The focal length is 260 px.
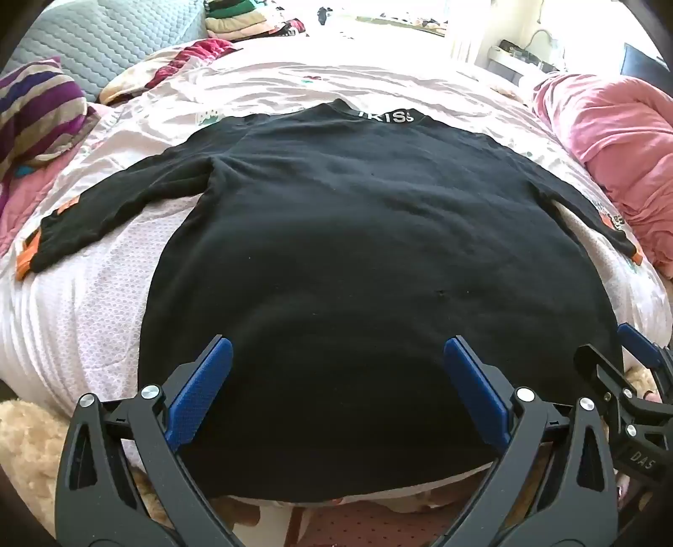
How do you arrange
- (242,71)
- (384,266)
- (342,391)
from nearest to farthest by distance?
(342,391) < (384,266) < (242,71)

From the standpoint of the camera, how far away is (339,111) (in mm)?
332

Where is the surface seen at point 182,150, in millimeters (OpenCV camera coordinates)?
(-190, -146, 257)

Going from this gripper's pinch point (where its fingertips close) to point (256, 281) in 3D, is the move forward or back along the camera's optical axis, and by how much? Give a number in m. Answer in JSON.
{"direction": "forward", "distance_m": 0.020}

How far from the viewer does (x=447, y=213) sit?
0.706ft

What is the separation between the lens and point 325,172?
237 millimetres

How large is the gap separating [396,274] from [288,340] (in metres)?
0.081

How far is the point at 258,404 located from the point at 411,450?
0.283 feet

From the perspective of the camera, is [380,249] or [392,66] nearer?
[380,249]

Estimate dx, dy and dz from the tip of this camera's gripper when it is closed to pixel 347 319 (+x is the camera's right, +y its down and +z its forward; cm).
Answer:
(0.7, -0.5, 1.5)

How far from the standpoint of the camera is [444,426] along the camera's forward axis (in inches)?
4.65

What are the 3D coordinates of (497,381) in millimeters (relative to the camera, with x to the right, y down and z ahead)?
(58, 40, 73)

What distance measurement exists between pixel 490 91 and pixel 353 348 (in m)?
1.113

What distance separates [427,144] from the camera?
31.0cm

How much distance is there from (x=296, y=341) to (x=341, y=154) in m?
0.217

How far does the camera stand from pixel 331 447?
11.0 centimetres

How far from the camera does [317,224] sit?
181mm

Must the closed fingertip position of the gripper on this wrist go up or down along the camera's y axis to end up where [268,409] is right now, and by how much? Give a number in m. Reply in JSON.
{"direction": "down", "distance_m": 0.038}

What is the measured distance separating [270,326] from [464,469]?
15.0 centimetres

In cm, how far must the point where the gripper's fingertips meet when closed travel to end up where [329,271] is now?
4.6

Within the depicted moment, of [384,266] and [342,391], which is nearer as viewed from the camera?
[342,391]

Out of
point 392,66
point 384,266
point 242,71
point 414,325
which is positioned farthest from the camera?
point 392,66

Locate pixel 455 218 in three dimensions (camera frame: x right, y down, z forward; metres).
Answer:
(0.107, -0.045, 0.212)

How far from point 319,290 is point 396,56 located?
1218mm

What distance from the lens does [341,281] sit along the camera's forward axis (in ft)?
0.522

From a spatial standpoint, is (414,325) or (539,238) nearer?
(414,325)

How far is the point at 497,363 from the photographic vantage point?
0.138 m
